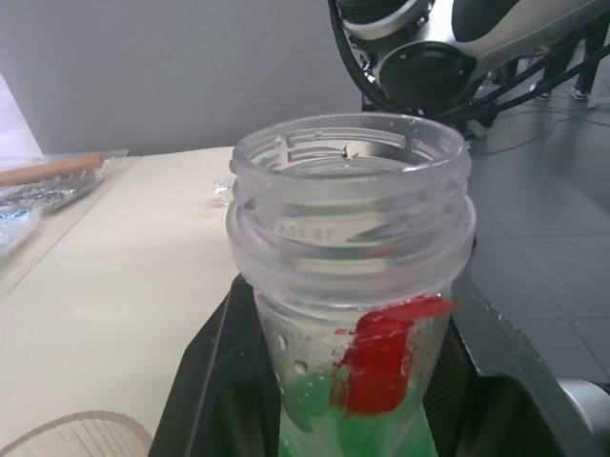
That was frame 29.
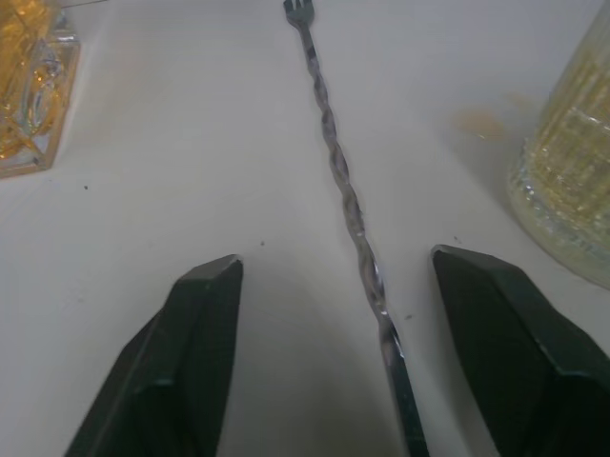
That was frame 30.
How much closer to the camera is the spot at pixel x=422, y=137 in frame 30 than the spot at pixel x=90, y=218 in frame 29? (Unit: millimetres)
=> 320 mm.
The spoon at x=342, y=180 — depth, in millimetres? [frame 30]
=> 121 mm.
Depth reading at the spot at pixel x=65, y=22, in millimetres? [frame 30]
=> 194 mm.
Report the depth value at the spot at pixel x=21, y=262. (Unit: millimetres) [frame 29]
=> 379 mm.
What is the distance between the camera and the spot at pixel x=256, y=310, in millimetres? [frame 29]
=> 67 mm.
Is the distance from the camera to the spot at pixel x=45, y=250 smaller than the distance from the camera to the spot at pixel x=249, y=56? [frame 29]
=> Yes.
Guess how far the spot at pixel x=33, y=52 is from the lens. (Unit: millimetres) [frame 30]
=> 133 mm.
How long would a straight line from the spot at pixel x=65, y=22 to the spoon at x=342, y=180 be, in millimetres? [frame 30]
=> 182 mm.
